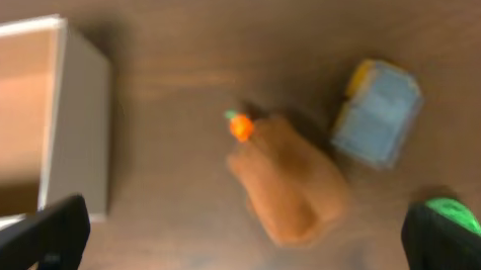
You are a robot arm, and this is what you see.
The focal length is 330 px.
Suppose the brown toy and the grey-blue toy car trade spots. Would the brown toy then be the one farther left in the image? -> no
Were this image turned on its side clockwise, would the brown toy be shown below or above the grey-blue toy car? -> above
